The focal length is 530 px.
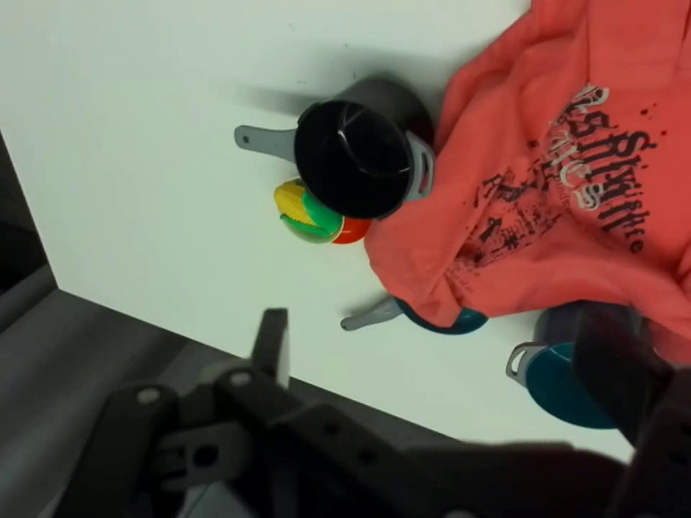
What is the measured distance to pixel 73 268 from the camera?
90.5 centimetres

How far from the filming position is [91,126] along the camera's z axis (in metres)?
0.686

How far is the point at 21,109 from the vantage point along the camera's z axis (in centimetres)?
72.1

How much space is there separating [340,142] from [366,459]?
474 millimetres

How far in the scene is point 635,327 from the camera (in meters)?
0.486

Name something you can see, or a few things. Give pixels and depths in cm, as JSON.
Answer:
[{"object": "shirt", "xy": [625, 144], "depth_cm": 43.4}, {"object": "teal pan", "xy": [459, 326], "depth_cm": 60.7}, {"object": "teal pot", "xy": [556, 389], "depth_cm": 52.0}, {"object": "black pot", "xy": [359, 159], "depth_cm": 54.5}]

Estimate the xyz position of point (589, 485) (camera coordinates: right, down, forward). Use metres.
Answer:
(0.040, 0.037, 0.088)

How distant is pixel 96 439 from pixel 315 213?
464mm

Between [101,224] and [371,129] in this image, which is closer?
[371,129]

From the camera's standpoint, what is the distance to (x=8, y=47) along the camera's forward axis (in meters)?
0.661

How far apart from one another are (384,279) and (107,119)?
0.408 m

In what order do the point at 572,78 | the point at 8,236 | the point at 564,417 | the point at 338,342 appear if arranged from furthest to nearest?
the point at 8,236 → the point at 338,342 → the point at 564,417 → the point at 572,78

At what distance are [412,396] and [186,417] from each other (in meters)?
0.662

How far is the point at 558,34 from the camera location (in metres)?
0.415

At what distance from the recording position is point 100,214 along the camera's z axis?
0.786m

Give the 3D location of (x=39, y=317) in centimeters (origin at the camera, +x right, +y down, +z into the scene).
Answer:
(-68.9, 13.2, 116.3)

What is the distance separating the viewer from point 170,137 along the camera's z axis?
64.1 cm

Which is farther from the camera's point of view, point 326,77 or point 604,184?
point 326,77
